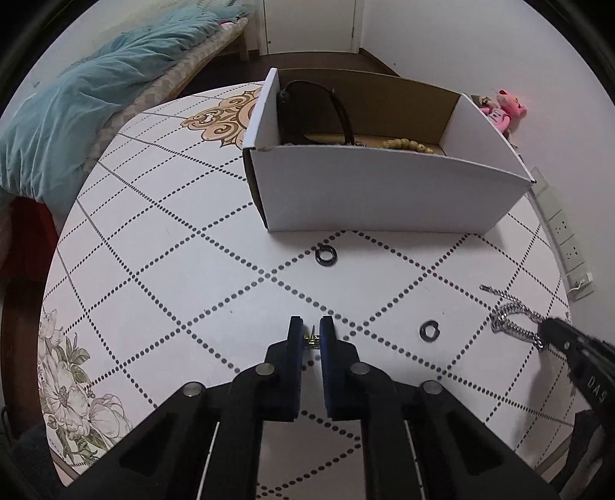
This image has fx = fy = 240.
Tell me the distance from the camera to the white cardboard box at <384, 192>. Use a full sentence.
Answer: Along the camera's viewing axis, the white cardboard box at <384, 192> is 121 millimeters out.
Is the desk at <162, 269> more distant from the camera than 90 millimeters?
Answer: yes
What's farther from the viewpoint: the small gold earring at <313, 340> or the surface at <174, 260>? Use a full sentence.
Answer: Of the two, the small gold earring at <313, 340> and the surface at <174, 260>, the farther is the surface at <174, 260>.
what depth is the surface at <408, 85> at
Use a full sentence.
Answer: Seen from the camera, the surface at <408, 85> lies at a depth of 151 millimeters.
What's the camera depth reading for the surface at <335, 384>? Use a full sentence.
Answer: The estimated depth of the surface at <335, 384> from the camera is 71 millimeters.
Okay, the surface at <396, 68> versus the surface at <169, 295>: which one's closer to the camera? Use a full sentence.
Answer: Comparing the surface at <396, 68> and the surface at <169, 295>, the smaller distance from the camera belongs to the surface at <169, 295>.
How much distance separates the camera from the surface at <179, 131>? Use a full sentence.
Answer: The range from the camera to the surface at <179, 131> is 220 millimeters.
